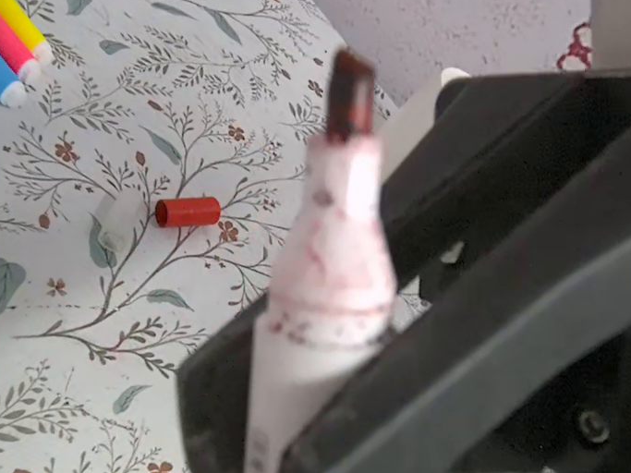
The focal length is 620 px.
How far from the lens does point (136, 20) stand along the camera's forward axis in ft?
1.534

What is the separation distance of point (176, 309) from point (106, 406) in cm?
7.2

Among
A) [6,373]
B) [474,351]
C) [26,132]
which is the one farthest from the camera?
[26,132]

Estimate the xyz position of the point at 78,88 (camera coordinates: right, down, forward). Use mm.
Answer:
(-148, -83, 394)

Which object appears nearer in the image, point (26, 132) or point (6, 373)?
point (6, 373)

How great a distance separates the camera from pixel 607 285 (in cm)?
6.3

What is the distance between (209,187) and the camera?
0.416m

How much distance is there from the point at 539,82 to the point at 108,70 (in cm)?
36.4

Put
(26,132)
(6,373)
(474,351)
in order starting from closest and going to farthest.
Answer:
1. (474,351)
2. (6,373)
3. (26,132)

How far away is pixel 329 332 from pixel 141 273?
0.298 metres

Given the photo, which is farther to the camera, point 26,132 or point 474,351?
point 26,132

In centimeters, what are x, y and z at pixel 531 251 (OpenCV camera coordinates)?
(2.2, 0.2, 6.7)

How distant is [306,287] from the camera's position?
62mm

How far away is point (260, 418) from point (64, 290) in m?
0.273

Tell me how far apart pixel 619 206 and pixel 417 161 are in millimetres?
40

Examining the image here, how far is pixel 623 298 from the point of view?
6.5cm

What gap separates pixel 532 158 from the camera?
105 mm

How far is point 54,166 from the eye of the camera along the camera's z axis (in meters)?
0.348

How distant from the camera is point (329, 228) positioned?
2.46 inches

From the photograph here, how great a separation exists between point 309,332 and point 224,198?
0.363 meters

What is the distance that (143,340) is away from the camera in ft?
1.049

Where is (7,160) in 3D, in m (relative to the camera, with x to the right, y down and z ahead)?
(-0.165, -0.036, 0.332)

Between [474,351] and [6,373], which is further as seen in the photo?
[6,373]
